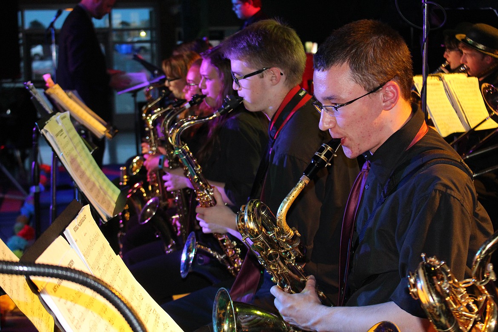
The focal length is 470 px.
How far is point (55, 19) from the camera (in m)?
5.46
